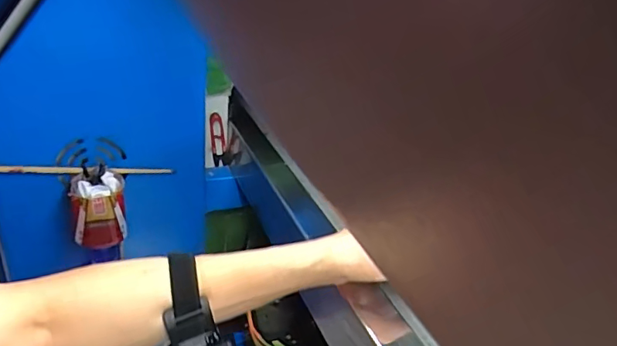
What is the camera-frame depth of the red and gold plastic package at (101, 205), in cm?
66.2
